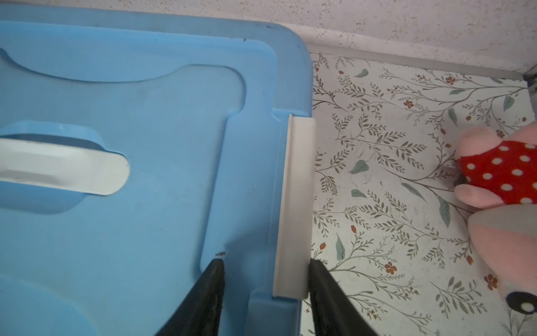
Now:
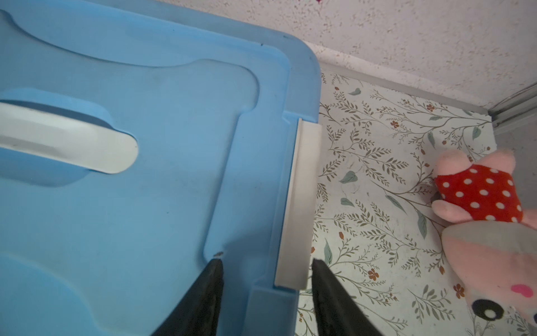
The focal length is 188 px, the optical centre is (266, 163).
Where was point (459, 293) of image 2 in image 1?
[491, 284]
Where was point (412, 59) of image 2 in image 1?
[426, 28]
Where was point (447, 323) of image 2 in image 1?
[477, 317]
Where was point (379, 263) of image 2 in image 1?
[396, 256]
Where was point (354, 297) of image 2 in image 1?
[370, 293]
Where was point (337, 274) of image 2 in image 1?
[351, 269]
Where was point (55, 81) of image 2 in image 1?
[44, 108]
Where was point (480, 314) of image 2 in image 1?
[516, 308]
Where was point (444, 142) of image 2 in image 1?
[468, 117]
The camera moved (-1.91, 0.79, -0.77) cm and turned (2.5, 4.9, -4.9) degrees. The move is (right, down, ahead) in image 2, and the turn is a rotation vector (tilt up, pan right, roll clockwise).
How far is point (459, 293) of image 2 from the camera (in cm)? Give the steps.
Same point in image 1: (491, 284)
Lens distortion: small, but non-square pixels can throw off triangulation
Depth ≈ 27.0 cm
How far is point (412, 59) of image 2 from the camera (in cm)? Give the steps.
Same point in image 1: (426, 28)
Lens distortion: small, but non-square pixels can throw off triangulation
Depth ≈ 37.0 cm
